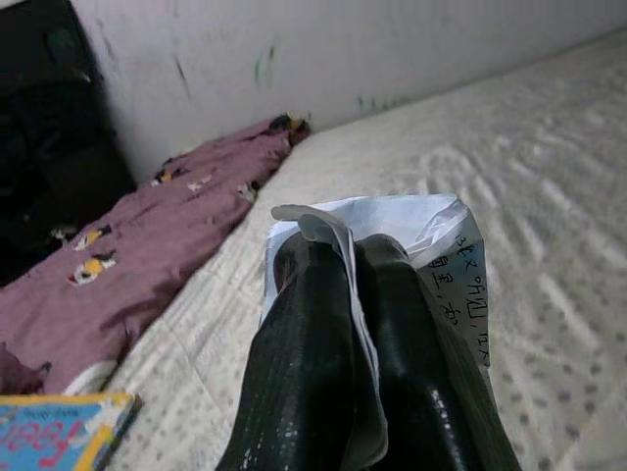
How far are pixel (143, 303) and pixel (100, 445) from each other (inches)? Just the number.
8.9
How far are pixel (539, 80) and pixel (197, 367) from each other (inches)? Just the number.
40.1
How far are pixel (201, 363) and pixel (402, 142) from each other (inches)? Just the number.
26.9
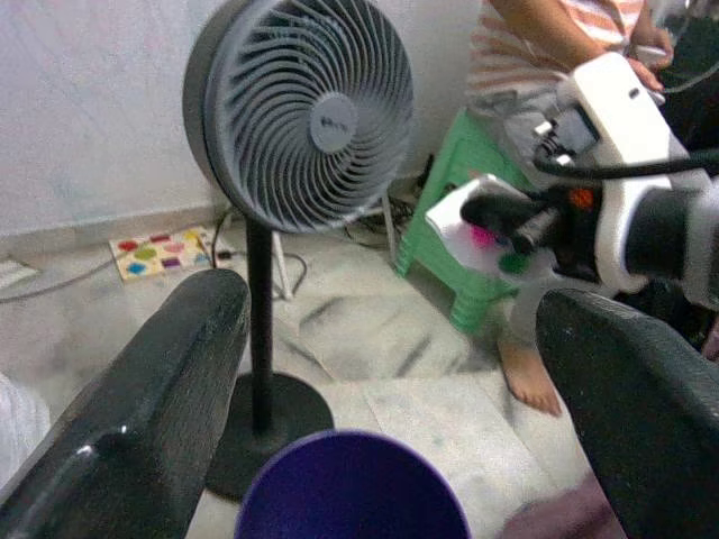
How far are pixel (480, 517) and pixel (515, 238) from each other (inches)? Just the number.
31.9
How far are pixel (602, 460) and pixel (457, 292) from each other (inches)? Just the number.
46.1
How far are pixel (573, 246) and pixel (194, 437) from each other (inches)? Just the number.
8.6
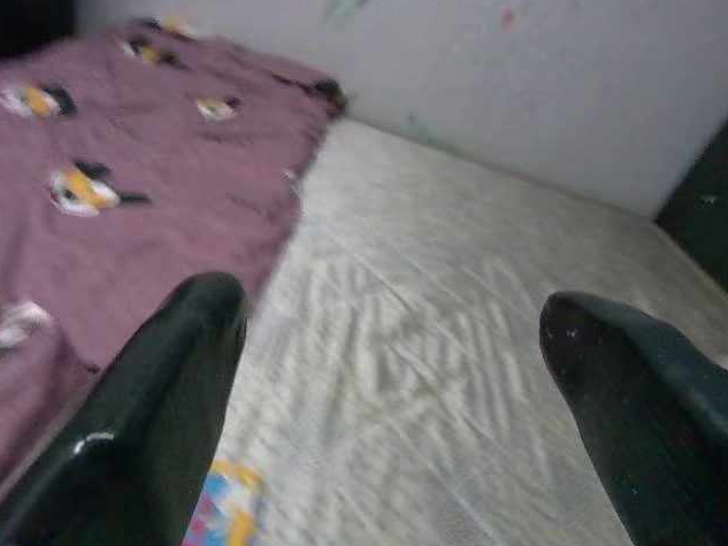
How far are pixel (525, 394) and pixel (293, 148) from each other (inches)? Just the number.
26.1
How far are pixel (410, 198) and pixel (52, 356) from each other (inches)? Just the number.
31.5
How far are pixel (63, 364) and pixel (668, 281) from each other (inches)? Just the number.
49.4
